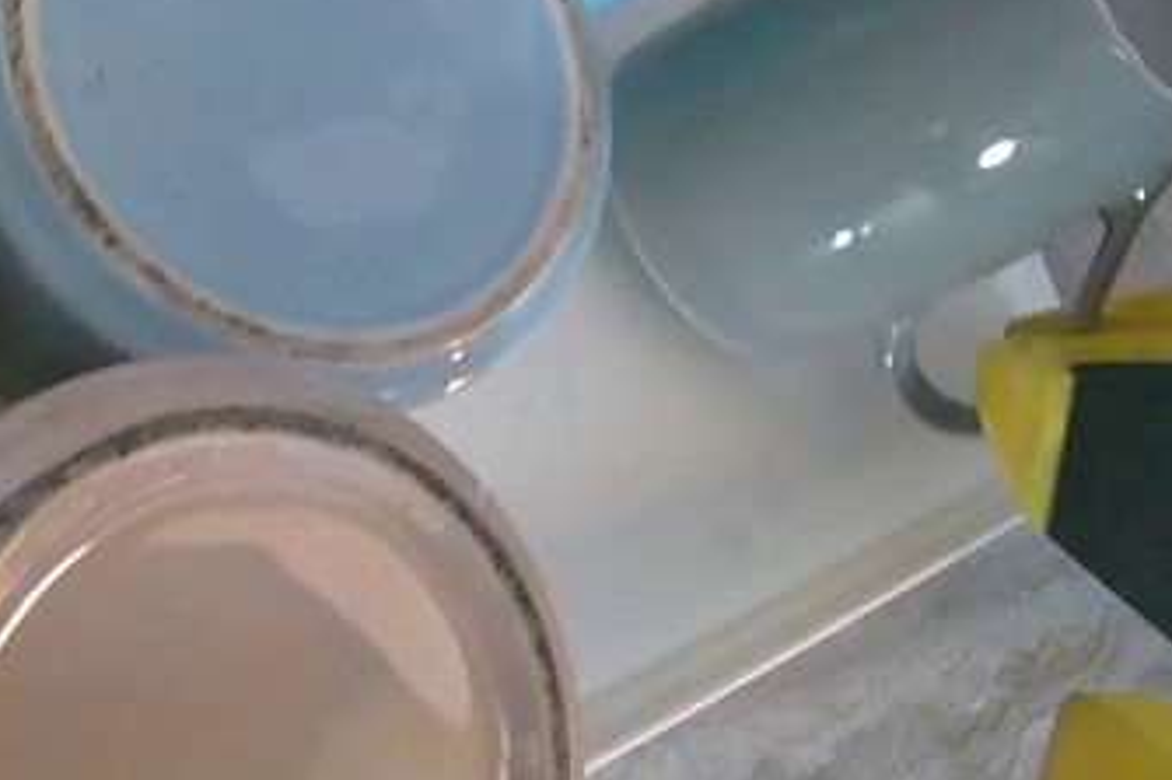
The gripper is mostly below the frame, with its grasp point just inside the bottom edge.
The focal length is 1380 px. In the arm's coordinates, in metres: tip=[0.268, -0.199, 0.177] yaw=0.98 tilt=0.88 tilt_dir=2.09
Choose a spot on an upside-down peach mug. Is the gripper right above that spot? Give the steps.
Upside-down peach mug: pixel (215, 764)
Going straight down, the gripper lands at: (226, 754)
Gap right in the picture ≈ -0.001 m
Gap up in the picture ≈ -0.001 m
Picture right, in the arm's axes = (cos(yaw), sin(yaw)) = (cos(0.98), sin(0.98)) = (0.557, 0.830)
Picture up, in the arm's axes = (-sin(yaw), cos(yaw)) = (-0.830, 0.557)
Move = gap right × picture right + gap up × picture up = -0.001 × (0.557, 0.830) + (-0.001) × (-0.830, 0.557) = (0.000, -0.001) m
New position = tip + move = (0.268, -0.199) + (0.000, -0.001) = (0.268, -0.200) m
Distance to move = √(0.000² + (-0.001)²) = 0.001 m
Lined up (within 0.02 m)? 0.001 < 0.02, so yes
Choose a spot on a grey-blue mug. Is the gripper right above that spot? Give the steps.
Grey-blue mug: pixel (886, 138)
Going straight down, the gripper lands at: (226, 754)
Gap right in the picture ≈ 0.128 m
Gap up in the picture ≈ 0.102 m
Picture right, in the arm's axes = (cos(yaw), sin(yaw)) = (cos(0.98), sin(0.98)) = (0.557, 0.830)
Picture up, in the arm's axes = (-sin(yaw), cos(yaw)) = (-0.830, 0.557)
Move = gap right × picture right + gap up × picture up = 0.128 × (0.557, 0.830) + 0.102 × (-0.830, 0.557) = (-0.013, 0.163) m
New position = tip + move = (0.268, -0.199) + (-0.013, 0.163) = (0.255, -0.036) m
Distance to move = √((-0.013)² + 0.163²) = 0.164 m
Lined up (within 0.02 m)? 0.164 ≥ 0.02, so no
